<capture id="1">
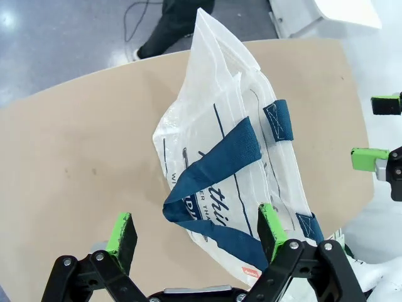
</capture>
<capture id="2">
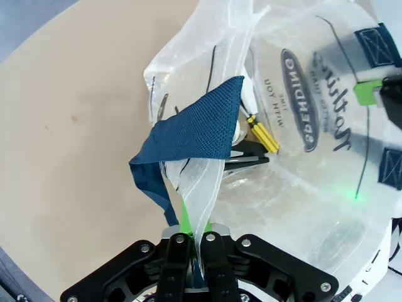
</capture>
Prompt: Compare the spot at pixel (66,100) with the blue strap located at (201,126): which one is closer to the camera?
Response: blue strap located at (201,126)

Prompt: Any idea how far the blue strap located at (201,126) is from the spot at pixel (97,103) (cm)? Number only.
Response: 31.3

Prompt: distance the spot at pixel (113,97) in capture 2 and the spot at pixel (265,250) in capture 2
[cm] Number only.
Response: 34.8

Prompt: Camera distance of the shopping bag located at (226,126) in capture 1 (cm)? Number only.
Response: 21.4

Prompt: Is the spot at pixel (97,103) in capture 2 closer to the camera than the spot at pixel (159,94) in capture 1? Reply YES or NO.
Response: YES

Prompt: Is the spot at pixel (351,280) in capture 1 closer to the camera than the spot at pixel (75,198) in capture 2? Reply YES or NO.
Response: YES

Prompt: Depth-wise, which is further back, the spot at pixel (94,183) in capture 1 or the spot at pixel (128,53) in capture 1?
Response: spot at pixel (128,53) in capture 1

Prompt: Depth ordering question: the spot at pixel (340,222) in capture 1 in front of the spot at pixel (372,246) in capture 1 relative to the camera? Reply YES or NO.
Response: YES

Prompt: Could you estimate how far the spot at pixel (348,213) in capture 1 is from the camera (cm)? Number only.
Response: 60.6

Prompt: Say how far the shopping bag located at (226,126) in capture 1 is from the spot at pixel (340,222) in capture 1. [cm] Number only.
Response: 60.7

